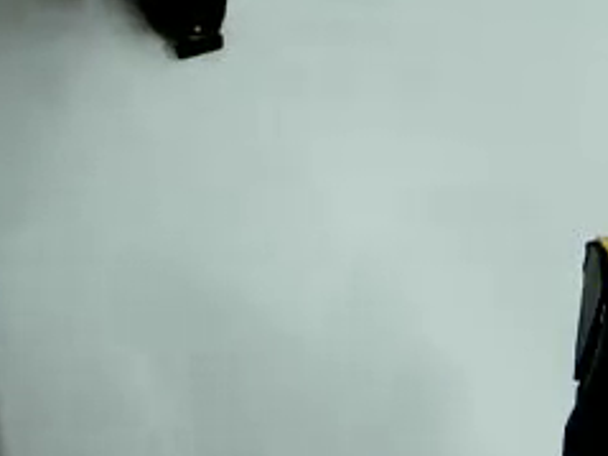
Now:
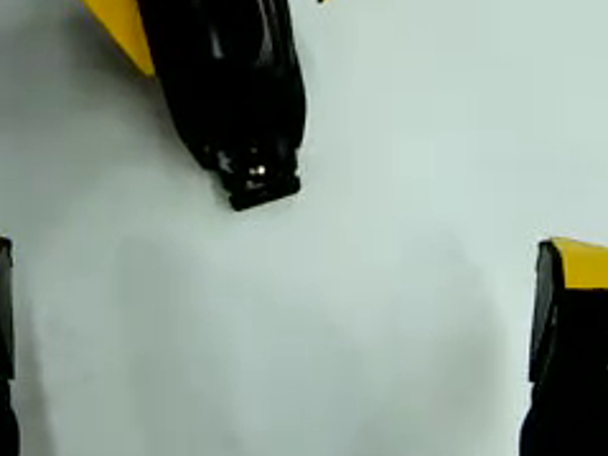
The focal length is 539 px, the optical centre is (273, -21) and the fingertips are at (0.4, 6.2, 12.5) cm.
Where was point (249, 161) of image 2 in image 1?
[190, 21]
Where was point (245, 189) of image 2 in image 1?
[187, 40]
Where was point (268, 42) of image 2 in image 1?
out of view
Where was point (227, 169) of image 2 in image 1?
[168, 30]
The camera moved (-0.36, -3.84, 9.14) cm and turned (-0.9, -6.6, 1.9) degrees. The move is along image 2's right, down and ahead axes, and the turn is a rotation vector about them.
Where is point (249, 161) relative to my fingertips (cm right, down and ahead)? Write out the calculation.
In image 1: (190, 21)
Lens distortion: small
Corrected for the turn = (190, 21) rotated by (0.9, 6.6, -1.9) degrees = (254, 14)
Shift in y = 14 - 161 = -147 px
Pixels from centre = 14 - (-21) = 35 px
Depth = (focal length * move down - pixels from centre * move ahead) / shift = (539 * (-3.84) - 35 * 9.14) / (-147) = (-2069.76 - 319.9) / (-147) = -2389.66 / (-147) = 16.3 cm
Right of the camera: about -0.8 cm
Down from the camera: about 5.7 cm
Offset = (right, down, depth) - fingertips = (-0.8, 5.7, 16.3) - (0.4, 6.2, 12.5) = (-1.2, -0.5, 3.8) cm
Between the fingers? no
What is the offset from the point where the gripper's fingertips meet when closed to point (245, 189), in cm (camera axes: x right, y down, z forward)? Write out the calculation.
In image 1: (187, 40)
Lens distortion: small
Corrected for the turn = (187, 40) rotated by (0.9, 6.6, -1.9) degrees = (252, 33)
Shift in y = 33 - 189 = -156 px
Pixels from centre = 33 - (-21) = 54 px
Depth = (focal length * move down - pixels from centre * move ahead) / shift = (539 * (-3.84) - 54 * 9.14) / (-156) = (-2069.76 - 493.56) / (-156) = -2563.32 / (-156) = 16.4 cm
Right of the camera: about -0.9 cm
Down from the camera: about 6.8 cm
Offset = (right, down, depth) - fingertips = (-0.9, 6.8, 16.4) - (0.4, 6.2, 12.5) = (-1.3, 0.6, 3.9) cm
Between the fingers? no
